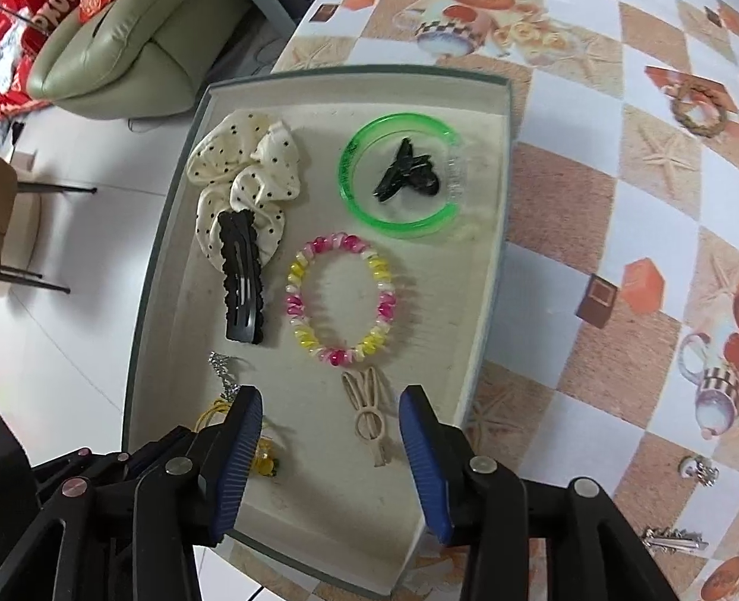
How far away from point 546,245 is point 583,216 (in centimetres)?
3.0

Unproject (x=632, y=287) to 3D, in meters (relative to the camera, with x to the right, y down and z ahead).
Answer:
(0.149, -0.008, 0.167)

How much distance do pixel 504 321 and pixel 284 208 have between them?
14.8 centimetres

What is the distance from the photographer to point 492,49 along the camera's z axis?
202mm

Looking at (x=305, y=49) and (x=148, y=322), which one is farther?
(x=305, y=49)

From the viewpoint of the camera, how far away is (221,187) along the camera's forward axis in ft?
0.69

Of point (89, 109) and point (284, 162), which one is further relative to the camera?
point (89, 109)

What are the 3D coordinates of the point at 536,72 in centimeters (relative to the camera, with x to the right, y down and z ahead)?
(11.7, -15.1, 19.2)

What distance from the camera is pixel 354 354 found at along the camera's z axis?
0.20 meters

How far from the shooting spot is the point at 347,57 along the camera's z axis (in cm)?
23.3

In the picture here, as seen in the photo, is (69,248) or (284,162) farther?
(69,248)

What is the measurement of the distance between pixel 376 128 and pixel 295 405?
0.17m

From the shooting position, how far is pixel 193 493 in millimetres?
68

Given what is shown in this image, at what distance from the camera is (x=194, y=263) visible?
24.2 cm

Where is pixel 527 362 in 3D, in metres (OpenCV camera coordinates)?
(0.085, 0.032, 0.181)

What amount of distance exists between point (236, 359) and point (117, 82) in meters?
0.99

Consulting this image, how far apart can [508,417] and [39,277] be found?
2.04 metres

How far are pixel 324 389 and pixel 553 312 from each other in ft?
0.44

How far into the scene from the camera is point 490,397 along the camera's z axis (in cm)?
18.4

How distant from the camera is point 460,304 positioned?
0.19 m

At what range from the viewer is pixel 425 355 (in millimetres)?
193

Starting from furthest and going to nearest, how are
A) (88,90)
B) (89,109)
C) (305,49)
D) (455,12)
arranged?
1. (89,109)
2. (88,90)
3. (305,49)
4. (455,12)

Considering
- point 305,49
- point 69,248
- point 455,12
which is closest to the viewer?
point 455,12
